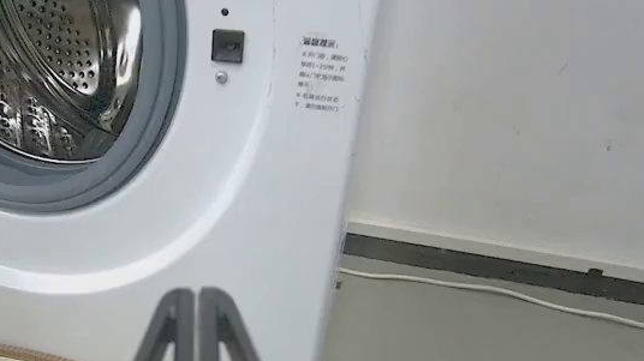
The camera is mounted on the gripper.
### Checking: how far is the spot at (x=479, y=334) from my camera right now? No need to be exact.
I'd estimate 0.95 m.

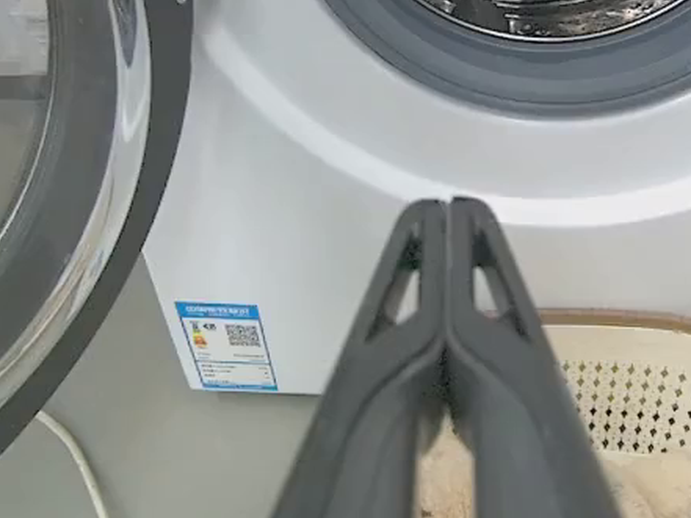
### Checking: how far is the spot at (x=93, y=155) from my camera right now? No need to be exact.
I'd estimate 0.35 m.

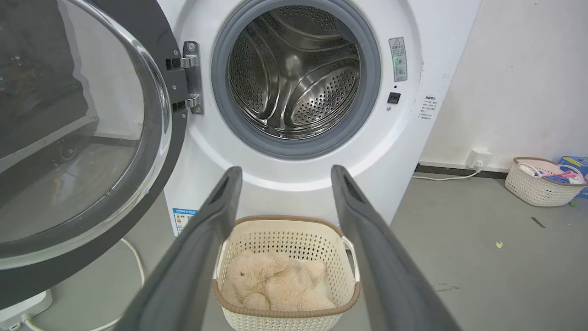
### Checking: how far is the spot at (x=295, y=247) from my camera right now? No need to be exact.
I'd estimate 0.62 m.

